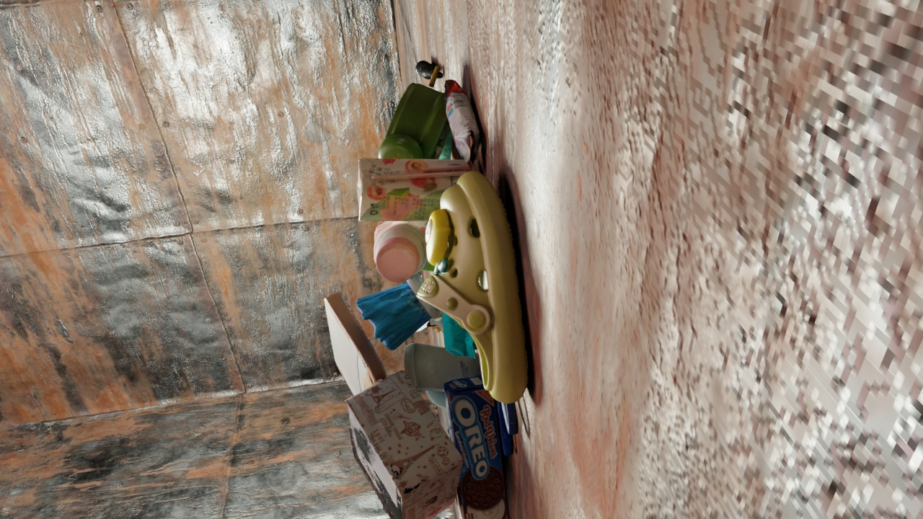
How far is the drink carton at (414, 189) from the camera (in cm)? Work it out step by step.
Edges: (358, 168), (470, 168)
True size across the line of sight ≈ 11.1 cm
Size in pixels = 470 - 358 = 112 px
Focal length ≈ 660 px
Distance from the camera = focal length · true size / size in pixels = 660 · 11.1 / 112 = 65.4 cm
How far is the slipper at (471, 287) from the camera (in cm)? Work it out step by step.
Edges: (470, 170), (498, 401)
True size across the line of sight ≈ 18.7 cm
Size in pixels = √((498 - 470)² + (401 - 170)²) = 233 px
Distance from the camera = focal length · true size / size in pixels = 660 · 18.7 / 233 = 53.0 cm
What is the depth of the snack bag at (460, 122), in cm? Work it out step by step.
Edges: (449, 79), (472, 165)
True size across the line of sight ≈ 8.6 cm
Size in pixels = √((472 - 449)² + (165 - 79)²) = 89 px
Distance from the camera = focal length · true size / size in pixels = 660 · 8.6 / 89 = 63.8 cm
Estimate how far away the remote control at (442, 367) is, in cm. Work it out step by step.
Edges: (404, 366), (479, 368)
True size across the line of sight ≈ 9.7 cm
Size in pixels = √((479 - 404)² + (368 - 366)²) = 75 px
Distance from the camera = focal length · true size / size in pixels = 660 · 9.7 / 75 = 85.4 cm
